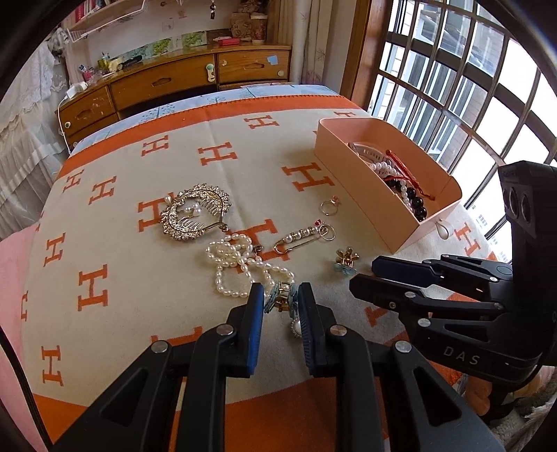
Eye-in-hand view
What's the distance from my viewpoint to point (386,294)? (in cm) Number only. 12.3
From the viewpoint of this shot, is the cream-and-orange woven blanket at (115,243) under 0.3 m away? Yes
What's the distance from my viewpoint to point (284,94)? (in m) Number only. 0.400
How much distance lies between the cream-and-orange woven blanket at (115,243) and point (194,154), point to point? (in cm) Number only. 15.4
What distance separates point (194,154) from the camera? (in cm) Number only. 25.8
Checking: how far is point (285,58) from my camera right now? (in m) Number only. 0.734
